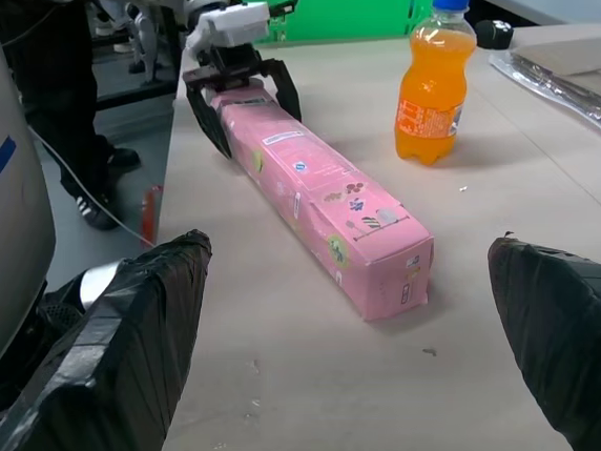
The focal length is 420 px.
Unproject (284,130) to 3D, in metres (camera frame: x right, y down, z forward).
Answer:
(-0.014, -0.081, 0.353)

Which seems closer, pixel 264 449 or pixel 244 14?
pixel 264 449

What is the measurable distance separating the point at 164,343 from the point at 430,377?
0.671 feet

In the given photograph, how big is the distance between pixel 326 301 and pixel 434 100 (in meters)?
0.200

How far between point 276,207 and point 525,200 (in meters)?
0.216

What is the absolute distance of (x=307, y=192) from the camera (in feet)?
0.954

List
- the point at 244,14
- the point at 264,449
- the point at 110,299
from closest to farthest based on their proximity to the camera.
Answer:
the point at 110,299, the point at 264,449, the point at 244,14

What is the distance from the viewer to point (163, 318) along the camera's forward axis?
72 millimetres

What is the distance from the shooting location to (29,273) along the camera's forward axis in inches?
10.88

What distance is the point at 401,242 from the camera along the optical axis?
0.815 ft

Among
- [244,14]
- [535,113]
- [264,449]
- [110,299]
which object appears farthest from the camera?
[535,113]

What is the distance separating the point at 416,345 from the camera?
255 millimetres

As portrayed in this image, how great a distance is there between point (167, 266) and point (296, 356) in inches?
7.52

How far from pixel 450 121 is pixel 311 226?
0.174 metres

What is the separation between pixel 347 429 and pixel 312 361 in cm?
4.4

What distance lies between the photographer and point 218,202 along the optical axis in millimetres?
369

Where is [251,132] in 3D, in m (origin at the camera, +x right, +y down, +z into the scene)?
(-0.042, -0.080, 0.358)

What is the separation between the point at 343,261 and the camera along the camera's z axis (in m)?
0.267

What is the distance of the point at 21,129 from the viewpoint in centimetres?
25.9

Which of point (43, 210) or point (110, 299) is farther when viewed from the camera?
point (43, 210)

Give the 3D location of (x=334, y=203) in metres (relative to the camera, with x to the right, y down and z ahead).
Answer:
(0.023, -0.015, 0.280)

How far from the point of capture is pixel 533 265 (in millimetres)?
82

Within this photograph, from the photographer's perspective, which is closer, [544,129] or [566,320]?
[566,320]
